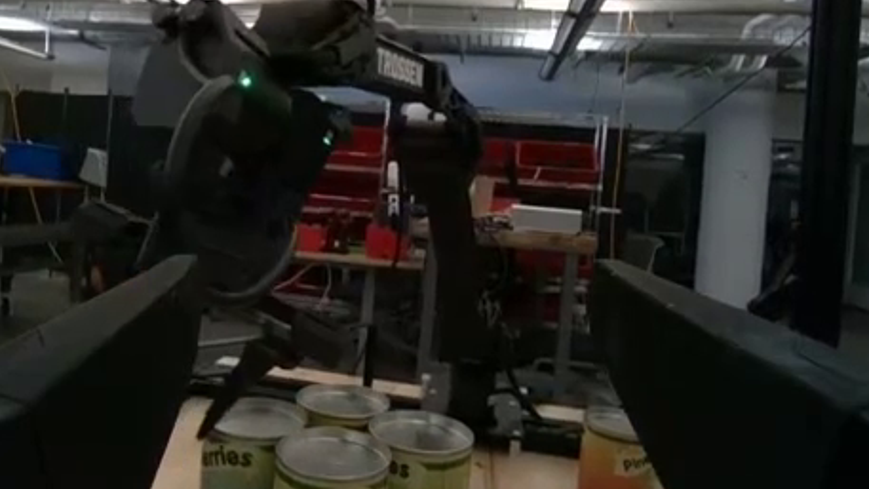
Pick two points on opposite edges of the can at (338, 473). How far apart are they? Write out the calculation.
Physical span: about 6.1 cm
Edge pixels: (276, 473), (386, 473)
Apparent span = 386 - 276 = 110 px
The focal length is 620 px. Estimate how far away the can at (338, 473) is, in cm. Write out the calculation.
Distance from the camera = focal length * physical span / apparent span = 620 * 6.1 / 110 = 34.4 cm
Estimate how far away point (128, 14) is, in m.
5.166
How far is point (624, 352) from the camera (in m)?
0.097
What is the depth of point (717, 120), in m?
4.920
